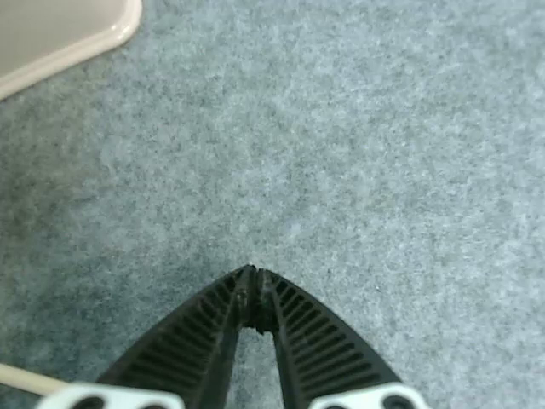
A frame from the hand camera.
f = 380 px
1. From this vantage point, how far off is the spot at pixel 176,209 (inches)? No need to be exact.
6
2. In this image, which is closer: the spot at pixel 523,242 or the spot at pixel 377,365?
spot at pixel 377,365
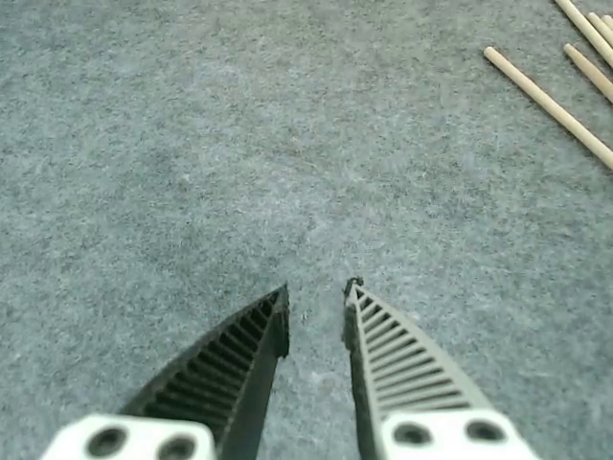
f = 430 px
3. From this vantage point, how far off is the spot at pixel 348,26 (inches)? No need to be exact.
11
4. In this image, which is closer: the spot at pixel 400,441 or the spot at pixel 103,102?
spot at pixel 400,441
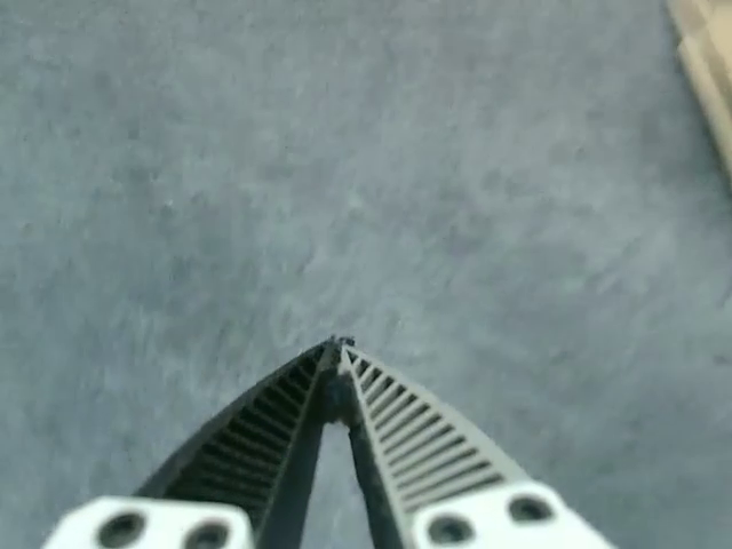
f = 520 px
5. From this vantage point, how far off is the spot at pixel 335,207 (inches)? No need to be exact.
10
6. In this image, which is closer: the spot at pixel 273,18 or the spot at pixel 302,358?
spot at pixel 302,358
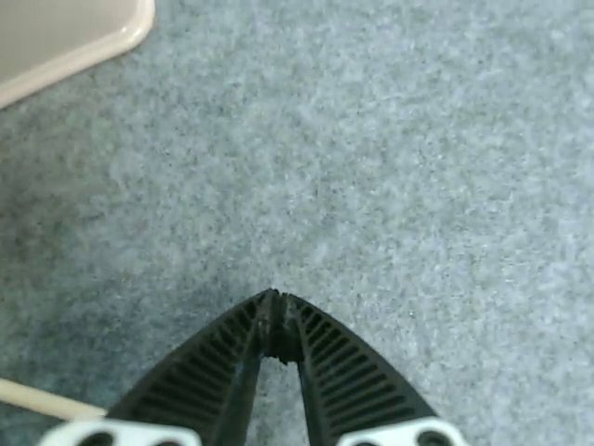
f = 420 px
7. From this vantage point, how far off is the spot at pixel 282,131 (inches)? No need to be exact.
6
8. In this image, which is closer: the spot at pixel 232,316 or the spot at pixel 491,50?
spot at pixel 232,316
